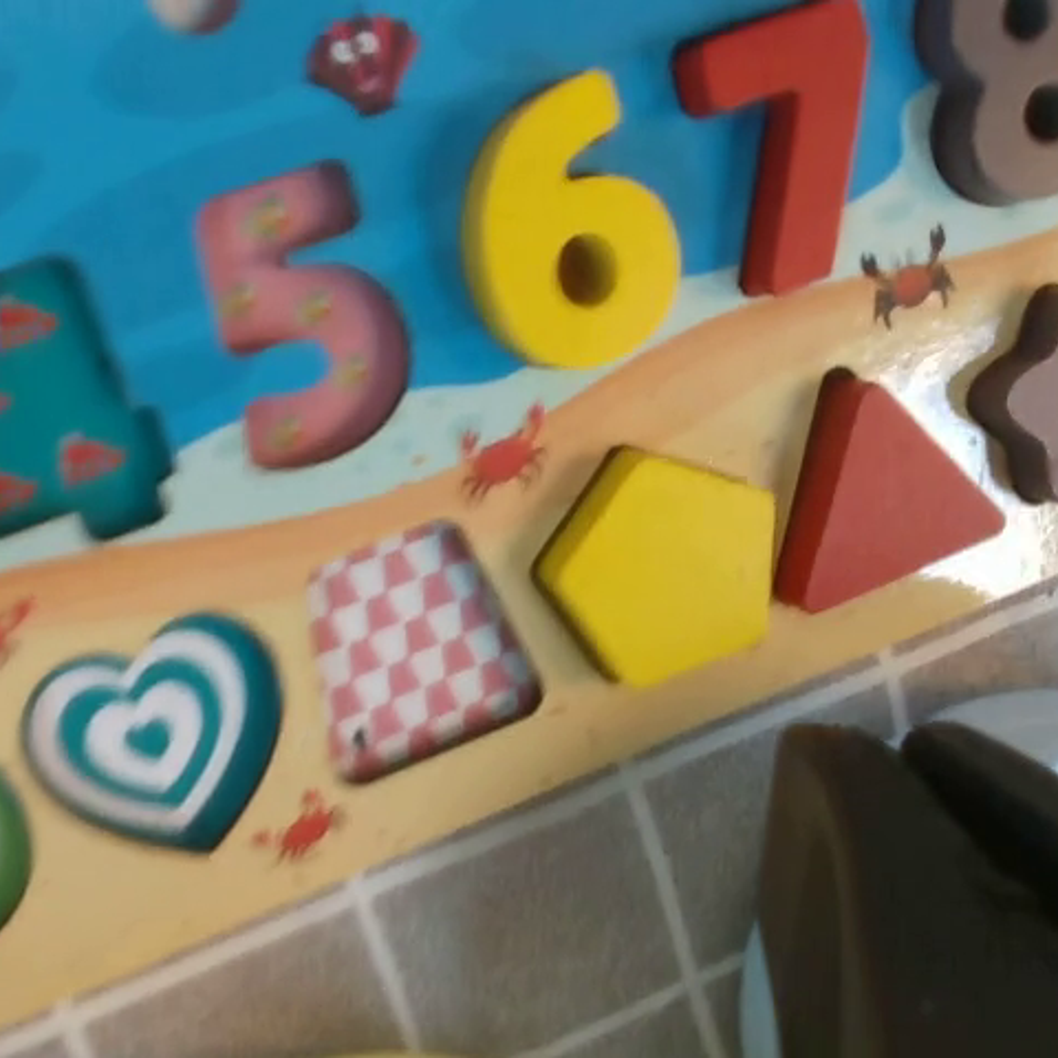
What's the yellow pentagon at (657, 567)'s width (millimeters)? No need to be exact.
35
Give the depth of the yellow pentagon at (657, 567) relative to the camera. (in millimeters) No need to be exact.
198
